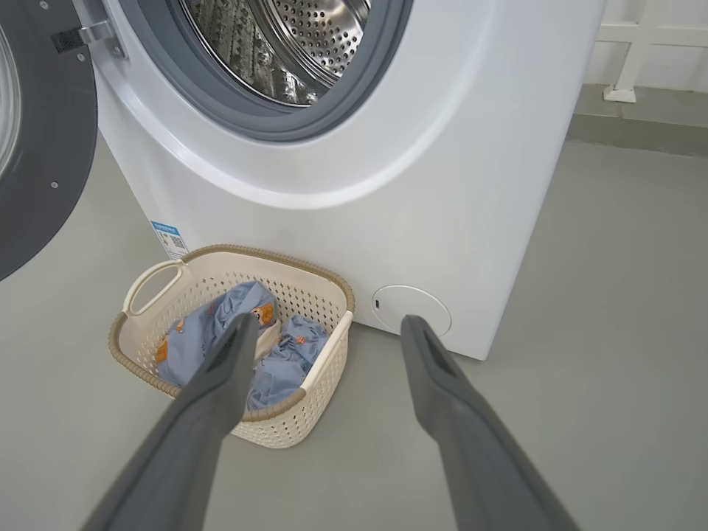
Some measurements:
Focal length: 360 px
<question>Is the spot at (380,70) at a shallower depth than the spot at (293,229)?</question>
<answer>Yep.</answer>
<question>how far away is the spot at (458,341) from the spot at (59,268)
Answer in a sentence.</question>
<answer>That's roughly 31.3 inches.</answer>
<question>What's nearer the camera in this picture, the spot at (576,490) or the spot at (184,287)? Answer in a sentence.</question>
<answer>It's the spot at (576,490).</answer>
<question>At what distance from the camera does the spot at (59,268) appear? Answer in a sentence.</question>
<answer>The spot at (59,268) sits about 28.0 inches away.</answer>
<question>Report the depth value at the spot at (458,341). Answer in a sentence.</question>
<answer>Its depth is about 18.6 inches.</answer>
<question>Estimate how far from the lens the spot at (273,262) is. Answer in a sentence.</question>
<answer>I'd estimate 19.6 inches.</answer>
